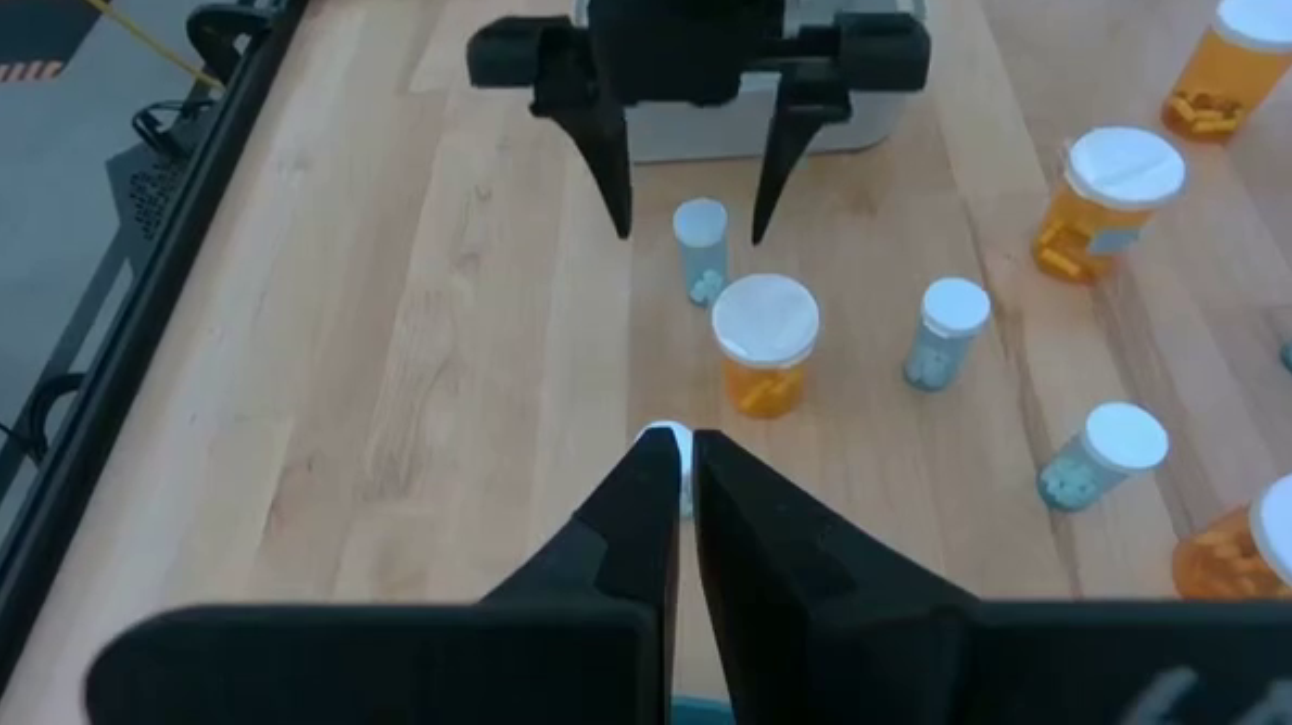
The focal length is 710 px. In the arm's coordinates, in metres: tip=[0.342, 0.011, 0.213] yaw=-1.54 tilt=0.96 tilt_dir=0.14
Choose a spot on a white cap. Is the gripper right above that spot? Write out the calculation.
White cap: at (1264, 9)
Going straight down, the gripper lands at: (731, 683)
Offset right in the picture ≈ 0.288 m
Offset up in the picture ≈ 0.284 m
Picture right, in the arm's axes = (cos(yaw), sin(yaw)) = (cos(-1.54), sin(-1.54)) = (0.031, -1.000)
Picture up, in the arm's axes = (-sin(yaw), cos(yaw)) = (1.000, 0.031)
Move = offset right × picture right + offset up × picture up = 0.288 × (0.031, -1.000) + 0.284 × (1.000, 0.031) = (0.293, -0.279) m
Goal = tip + move = (0.342, 0.011) + (0.293, -0.279) = (0.635, -0.268) m
Length of the move = √(0.293² + (-0.279)²) = 0.405 m
Lined up (within 0.02 m)? 0.405 ≥ 0.02, so no
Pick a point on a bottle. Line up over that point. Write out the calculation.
Bottle: at (1125, 168)
Going straight down, the gripper lands at: (731, 683)
Offset right in the picture ≈ 0.192 m
Offset up in the picture ≈ 0.192 m
Picture right, in the arm's axes = (cos(yaw), sin(yaw)) = (cos(-1.54), sin(-1.54)) = (0.031, -1.000)
Picture up, in the arm's axes = (-sin(yaw), cos(yaw)) = (1.000, 0.031)
Move = offset right × picture right + offset up × picture up = 0.192 × (0.031, -1.000) + 0.192 × (1.000, 0.031) = (0.198, -0.186) m
Goal = tip + move = (0.342, 0.011) + (0.198, -0.186) = (0.540, -0.175) m
Length of the move = √(0.198² + (-0.186)²) = 0.272 m
Already lined up (within 0.02 m)? 0.272 ≥ 0.02, so no
